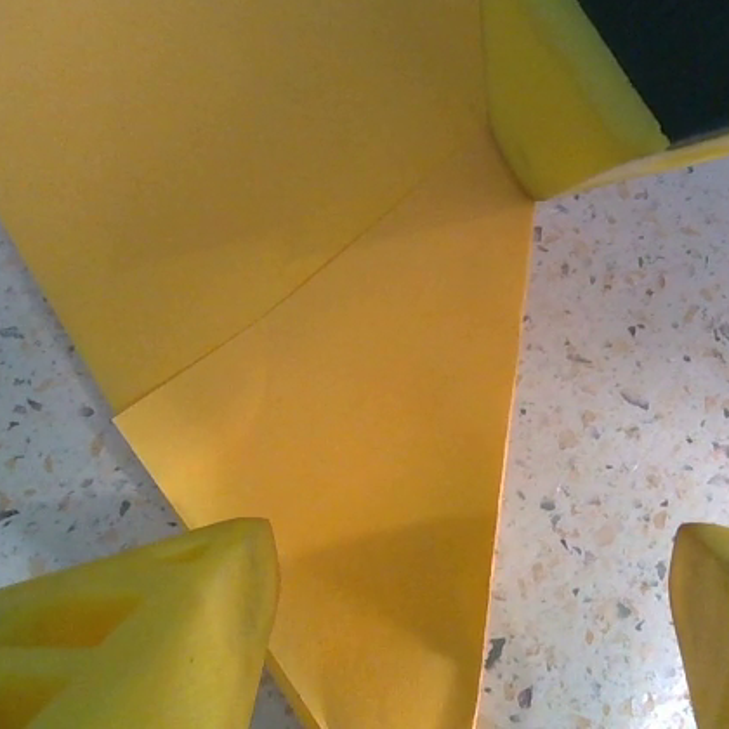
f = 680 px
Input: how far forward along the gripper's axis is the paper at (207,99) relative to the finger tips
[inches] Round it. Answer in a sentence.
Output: Projected onto the approach axis, the distance from the fingertips to the paper at (207,99) comes to 3 inches.
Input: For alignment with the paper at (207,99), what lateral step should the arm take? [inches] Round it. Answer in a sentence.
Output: Seen from the wrist camera, the paper at (207,99) is offset from the fingertips by 2 inches to the left.
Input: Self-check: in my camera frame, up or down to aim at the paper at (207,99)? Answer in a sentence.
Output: In this camera frame, the fingers aim at the paper at (207,99) once they move up.
